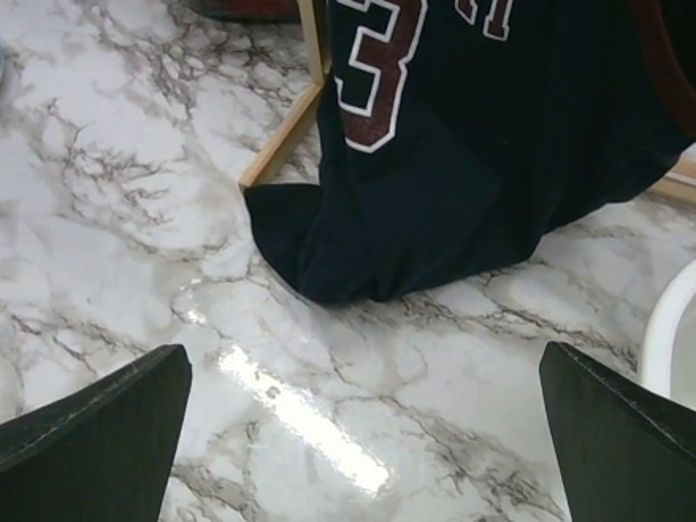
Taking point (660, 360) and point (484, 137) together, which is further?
point (484, 137)

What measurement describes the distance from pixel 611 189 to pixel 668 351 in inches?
5.71

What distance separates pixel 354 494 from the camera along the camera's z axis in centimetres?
38.6

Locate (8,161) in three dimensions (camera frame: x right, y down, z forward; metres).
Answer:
(-0.297, -0.087, 0.564)

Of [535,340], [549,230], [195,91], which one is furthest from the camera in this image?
[195,91]

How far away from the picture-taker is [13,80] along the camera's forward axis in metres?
0.623

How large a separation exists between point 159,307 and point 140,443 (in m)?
0.364

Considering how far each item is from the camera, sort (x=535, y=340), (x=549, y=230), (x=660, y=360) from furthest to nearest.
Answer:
1. (x=549, y=230)
2. (x=535, y=340)
3. (x=660, y=360)

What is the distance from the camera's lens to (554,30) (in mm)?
318

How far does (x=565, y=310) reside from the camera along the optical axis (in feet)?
1.443

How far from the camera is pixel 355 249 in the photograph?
1.321 feet

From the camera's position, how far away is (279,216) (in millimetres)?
485

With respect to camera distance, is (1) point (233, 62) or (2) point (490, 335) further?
(1) point (233, 62)

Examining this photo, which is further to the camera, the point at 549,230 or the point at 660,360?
the point at 549,230

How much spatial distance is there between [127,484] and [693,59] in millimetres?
302

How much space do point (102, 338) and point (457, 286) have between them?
26.2 centimetres

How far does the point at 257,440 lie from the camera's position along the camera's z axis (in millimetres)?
410

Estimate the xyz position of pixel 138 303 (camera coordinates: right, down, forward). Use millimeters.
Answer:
(-156, 32, 474)

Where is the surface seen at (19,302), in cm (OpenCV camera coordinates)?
(-24.8, 3.1, 48.4)

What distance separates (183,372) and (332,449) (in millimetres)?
273

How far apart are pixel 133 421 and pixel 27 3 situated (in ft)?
2.341

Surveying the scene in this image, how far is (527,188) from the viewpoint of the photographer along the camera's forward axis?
1.312ft

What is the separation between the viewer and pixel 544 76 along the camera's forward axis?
338 millimetres
